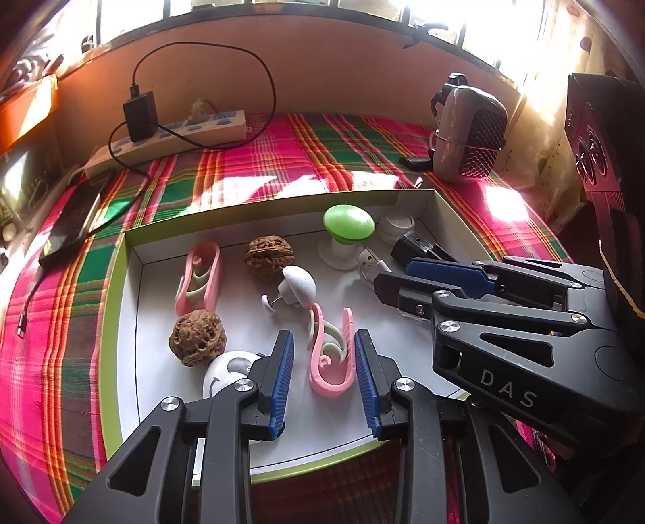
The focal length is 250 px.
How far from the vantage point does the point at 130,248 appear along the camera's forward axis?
0.425ft

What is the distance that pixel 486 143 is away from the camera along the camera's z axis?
22.7 centimetres

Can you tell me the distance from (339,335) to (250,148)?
0.256m

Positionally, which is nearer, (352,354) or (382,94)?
(352,354)

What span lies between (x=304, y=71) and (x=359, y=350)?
0.440 meters

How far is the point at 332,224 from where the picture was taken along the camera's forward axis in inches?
5.88

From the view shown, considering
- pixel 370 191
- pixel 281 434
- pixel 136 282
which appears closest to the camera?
pixel 281 434

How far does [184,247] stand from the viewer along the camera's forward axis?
154 millimetres

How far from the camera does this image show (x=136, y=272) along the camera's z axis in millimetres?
136

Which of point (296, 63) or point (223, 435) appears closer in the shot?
point (223, 435)

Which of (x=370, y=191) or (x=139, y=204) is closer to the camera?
(x=370, y=191)

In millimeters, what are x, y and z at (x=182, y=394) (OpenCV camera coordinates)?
(-75, 64, 106)

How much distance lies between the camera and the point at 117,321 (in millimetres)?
101

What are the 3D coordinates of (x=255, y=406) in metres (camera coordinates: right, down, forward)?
(-0.022, 0.044, 0.072)

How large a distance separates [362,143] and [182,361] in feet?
1.104

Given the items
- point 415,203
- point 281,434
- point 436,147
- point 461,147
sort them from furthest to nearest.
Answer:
point 436,147, point 461,147, point 415,203, point 281,434

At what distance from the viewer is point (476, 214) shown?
0.803ft

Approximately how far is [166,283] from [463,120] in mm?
323

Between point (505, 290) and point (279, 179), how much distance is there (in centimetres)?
21.2

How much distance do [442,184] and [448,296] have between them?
237 mm

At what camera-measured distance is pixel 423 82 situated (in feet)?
1.185

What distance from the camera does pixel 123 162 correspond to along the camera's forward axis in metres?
0.230

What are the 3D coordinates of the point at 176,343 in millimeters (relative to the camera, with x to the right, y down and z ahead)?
(-70, 33, 101)
